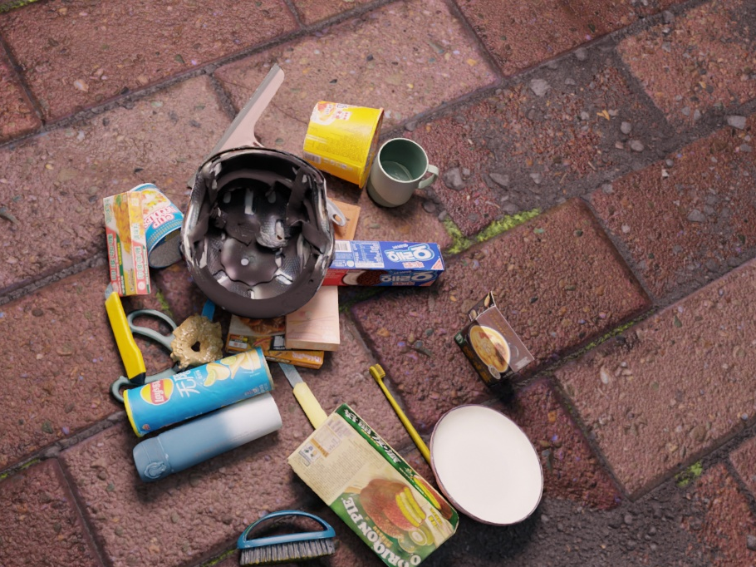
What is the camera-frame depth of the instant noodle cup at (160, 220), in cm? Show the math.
Edge pixels: (147, 182), (168, 266)
Actual span across the line of sight ~ 13.7 cm
Apparent span = sqrt((168 - 147)**2 + (266 - 182)**2) = 87 px
Focal length ~ 760 px
Distance from the camera = focal length * actual span / apparent span = 760 * 13.7 / 87 = 119.7 cm
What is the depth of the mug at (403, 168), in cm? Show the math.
Edge pixels: (368, 195), (425, 152)
Actual span across the line of sight ~ 12.0 cm
Apparent span = sqrt((425 - 368)**2 + (195 - 152)**2) = 71 px
Distance from the camera = focal length * actual span / apparent span = 760 * 12.0 / 71 = 128.5 cm
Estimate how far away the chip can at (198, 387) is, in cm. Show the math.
Edge pixels: (127, 415), (269, 367)
Actual span across the line of sight ~ 21.9 cm
Apparent span = sqrt((269 - 127)**2 + (415 - 367)**2) = 150 px
Distance from the camera = focal length * actual span / apparent span = 760 * 21.9 / 150 = 111.0 cm
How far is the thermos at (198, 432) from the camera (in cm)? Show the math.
Edge pixels: (135, 466), (277, 407)
Actual span across the line of sight ~ 22.7 cm
Apparent span = sqrt((277 - 135)**2 + (466 - 407)**2) = 154 px
Distance from the camera = focal length * actual span / apparent span = 760 * 22.7 / 154 = 112.0 cm
